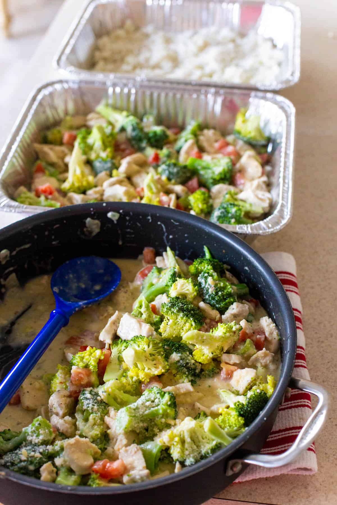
Quick sanity check: the skillet metal handle at (x=301, y=436) more than 40 centimetres out from the camera?
Answer: Yes
the diced red tomato at (x=109, y=468) or the red and white striped towel at (x=298, y=399) nearer to camera
Answer: The diced red tomato
If I'm looking through this camera, how far away is the chopped chicken piece at (x=134, y=328)?
Answer: 74.1 centimetres
The point at (x=105, y=150) is how far from the camera?
Answer: 101.2 centimetres
